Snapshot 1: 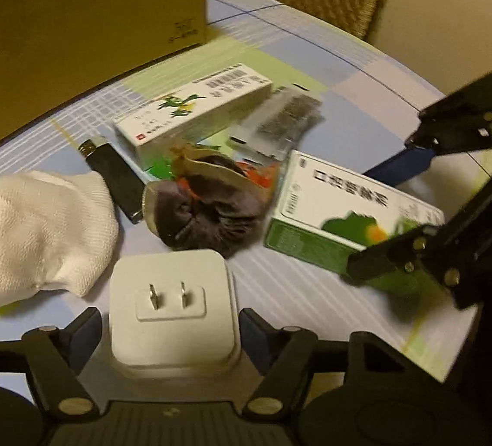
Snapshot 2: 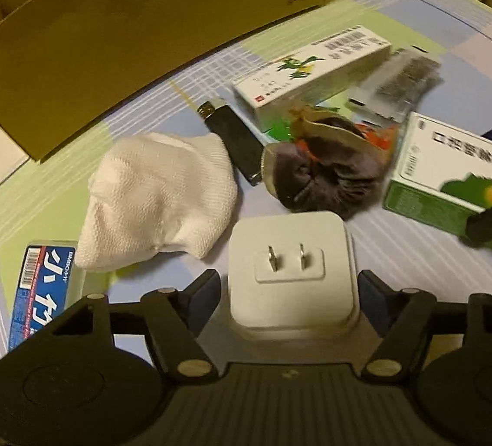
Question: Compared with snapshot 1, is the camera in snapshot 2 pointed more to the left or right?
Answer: Left.

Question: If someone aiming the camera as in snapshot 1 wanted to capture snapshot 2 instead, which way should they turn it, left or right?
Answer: Left.

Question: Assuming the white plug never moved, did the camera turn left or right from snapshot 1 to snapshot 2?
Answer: Left.

